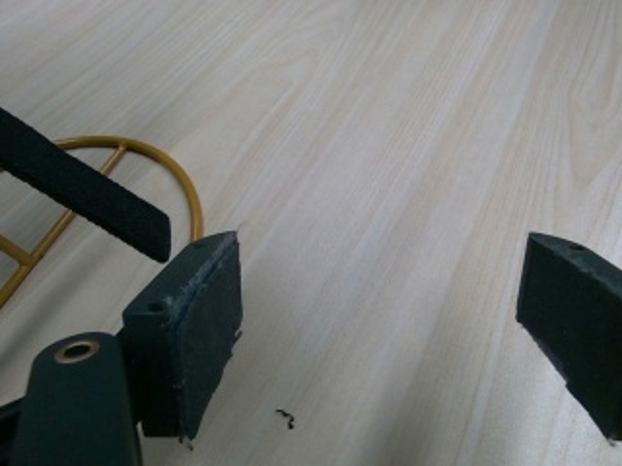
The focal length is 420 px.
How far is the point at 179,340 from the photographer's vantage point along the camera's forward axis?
69mm

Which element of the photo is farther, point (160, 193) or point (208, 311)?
point (160, 193)

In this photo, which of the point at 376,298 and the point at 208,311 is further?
the point at 376,298

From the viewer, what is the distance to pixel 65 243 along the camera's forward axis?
20.7 cm

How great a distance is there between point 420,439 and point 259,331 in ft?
0.23

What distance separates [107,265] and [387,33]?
0.21m

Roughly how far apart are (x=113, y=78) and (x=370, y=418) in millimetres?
255

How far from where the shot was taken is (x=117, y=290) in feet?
0.61

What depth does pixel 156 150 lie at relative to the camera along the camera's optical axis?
0.23 meters

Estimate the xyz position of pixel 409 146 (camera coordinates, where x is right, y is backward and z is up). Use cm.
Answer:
(4.9, -20.6, 4.3)

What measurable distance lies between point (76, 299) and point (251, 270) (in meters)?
0.08

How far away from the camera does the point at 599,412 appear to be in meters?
0.07

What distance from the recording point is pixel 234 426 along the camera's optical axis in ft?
0.49

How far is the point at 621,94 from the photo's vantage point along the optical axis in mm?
204

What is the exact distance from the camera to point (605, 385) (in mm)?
70

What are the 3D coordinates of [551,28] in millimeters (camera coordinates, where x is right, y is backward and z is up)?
(144, -241, 123)

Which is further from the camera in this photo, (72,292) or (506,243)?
(72,292)

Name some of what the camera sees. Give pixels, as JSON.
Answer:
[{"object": "gold wire", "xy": [191, 189]}]
